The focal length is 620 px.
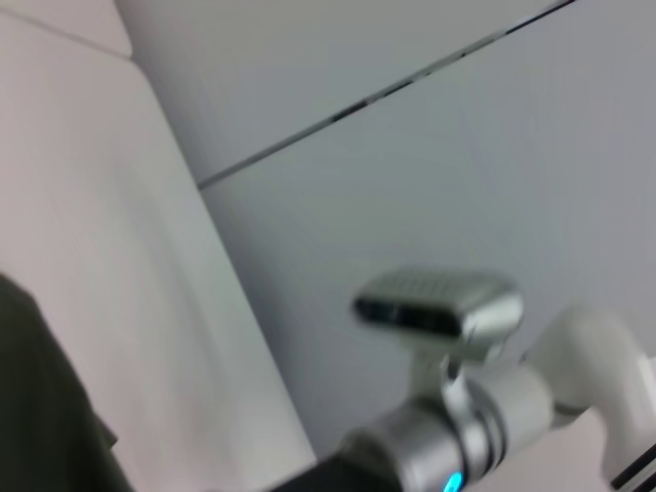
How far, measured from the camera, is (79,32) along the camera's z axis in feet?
1.873

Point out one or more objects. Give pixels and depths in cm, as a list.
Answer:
- shirt (40, 409): 32.6 cm

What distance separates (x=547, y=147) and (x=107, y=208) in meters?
0.420

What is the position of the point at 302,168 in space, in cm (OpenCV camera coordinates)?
(-2.0, -8.8, 67.4)

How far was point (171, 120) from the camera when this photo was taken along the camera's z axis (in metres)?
0.692

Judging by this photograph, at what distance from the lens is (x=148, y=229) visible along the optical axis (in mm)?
538

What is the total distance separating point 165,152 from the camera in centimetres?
63.7

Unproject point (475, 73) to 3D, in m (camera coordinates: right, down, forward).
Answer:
(0.153, -0.176, 0.625)

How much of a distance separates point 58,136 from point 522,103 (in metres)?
0.427

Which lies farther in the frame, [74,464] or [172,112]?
[172,112]

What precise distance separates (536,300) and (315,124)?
0.296 m

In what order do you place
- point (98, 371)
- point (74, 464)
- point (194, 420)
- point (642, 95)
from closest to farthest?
point (74, 464) < point (98, 371) < point (194, 420) < point (642, 95)

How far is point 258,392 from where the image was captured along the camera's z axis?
1.996ft

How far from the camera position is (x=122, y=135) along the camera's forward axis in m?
0.565

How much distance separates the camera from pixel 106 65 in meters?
0.594

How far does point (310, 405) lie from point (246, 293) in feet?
0.478

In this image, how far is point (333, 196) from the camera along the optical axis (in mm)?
673

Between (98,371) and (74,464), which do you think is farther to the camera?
(98,371)
